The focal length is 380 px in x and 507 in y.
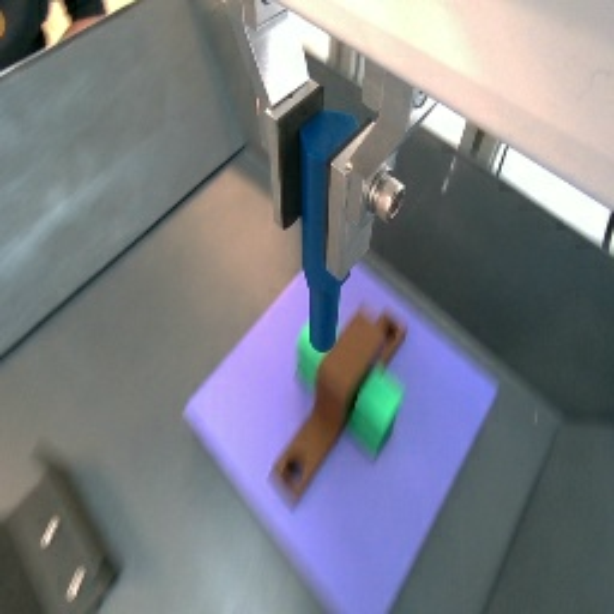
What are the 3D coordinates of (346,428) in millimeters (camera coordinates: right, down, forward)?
(46, 90, 368)

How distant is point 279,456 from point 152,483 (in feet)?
0.503

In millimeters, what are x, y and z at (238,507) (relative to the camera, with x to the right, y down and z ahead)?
(-64, 157, 389)

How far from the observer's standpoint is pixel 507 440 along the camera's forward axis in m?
0.418

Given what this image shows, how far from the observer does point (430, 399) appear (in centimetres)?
38.1

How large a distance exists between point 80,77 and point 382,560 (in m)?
0.572

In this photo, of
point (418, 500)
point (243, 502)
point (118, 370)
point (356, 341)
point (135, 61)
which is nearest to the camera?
point (356, 341)

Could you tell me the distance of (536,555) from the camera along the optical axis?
1.144 feet

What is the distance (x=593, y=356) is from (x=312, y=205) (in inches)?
15.57

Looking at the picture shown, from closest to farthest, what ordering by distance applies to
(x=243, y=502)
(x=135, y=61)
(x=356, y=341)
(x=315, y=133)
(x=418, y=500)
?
(x=315, y=133) → (x=356, y=341) → (x=418, y=500) → (x=243, y=502) → (x=135, y=61)

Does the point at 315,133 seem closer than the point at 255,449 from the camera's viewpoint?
Yes

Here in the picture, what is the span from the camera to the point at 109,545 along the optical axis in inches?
14.71

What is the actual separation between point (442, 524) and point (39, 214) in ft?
1.811

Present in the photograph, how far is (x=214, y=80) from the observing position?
59.7 cm

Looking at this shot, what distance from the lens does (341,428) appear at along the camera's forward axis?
13.79 inches

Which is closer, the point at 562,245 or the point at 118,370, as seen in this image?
the point at 562,245

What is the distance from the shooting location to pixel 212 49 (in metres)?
0.592

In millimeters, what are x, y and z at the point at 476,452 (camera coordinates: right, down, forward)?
(195, 121, 413)

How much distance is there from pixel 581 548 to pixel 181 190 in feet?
1.891

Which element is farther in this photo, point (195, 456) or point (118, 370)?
point (118, 370)

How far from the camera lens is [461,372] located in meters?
0.393

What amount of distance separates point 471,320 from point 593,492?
17.6cm

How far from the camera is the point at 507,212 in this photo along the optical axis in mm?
391
